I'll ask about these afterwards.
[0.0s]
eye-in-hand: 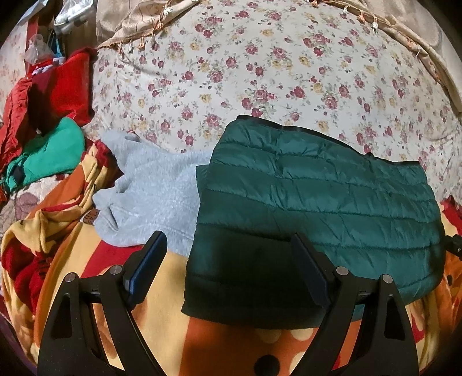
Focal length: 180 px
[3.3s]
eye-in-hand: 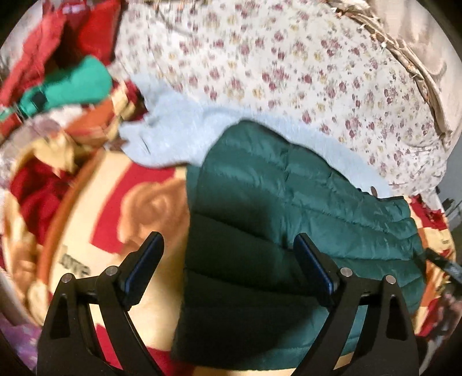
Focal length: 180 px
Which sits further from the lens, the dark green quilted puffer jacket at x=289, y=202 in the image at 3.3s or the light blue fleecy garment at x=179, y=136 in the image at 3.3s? light blue fleecy garment
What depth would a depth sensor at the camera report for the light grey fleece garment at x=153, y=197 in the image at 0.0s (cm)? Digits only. 29.4
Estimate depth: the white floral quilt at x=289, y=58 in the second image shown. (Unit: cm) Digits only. 35.3
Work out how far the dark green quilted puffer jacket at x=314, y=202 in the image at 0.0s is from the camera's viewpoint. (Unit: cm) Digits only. 17.2
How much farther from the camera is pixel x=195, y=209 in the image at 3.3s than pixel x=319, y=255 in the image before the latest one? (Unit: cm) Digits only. 5.3
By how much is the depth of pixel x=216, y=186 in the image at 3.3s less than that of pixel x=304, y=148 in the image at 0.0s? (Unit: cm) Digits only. 7.2
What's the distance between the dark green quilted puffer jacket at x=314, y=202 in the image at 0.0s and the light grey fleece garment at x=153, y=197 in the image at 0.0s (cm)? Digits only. 25.5
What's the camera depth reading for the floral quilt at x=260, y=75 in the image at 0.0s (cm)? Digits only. 31.8
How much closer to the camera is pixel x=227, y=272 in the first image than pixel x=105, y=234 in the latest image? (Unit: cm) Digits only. 4.0
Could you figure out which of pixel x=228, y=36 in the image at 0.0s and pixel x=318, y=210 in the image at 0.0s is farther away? pixel x=228, y=36 in the image at 0.0s
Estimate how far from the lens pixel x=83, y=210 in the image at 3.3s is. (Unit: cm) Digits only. 18.7
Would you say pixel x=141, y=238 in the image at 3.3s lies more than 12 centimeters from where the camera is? Yes
